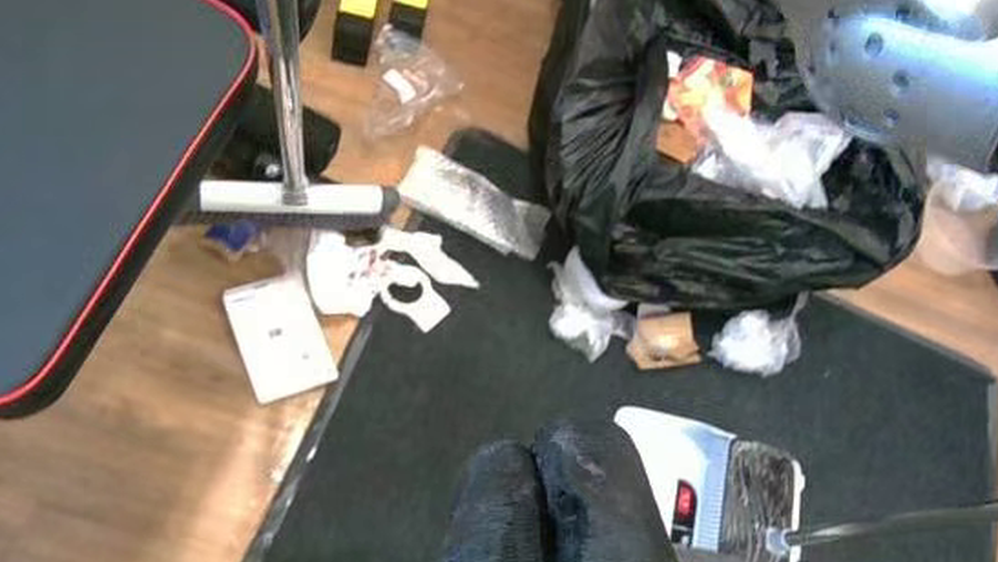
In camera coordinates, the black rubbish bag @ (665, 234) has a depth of 0.90 m.
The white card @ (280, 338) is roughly 0.09 m across.
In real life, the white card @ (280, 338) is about 0.14 m long.
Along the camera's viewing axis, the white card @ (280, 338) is 0.85 m out.
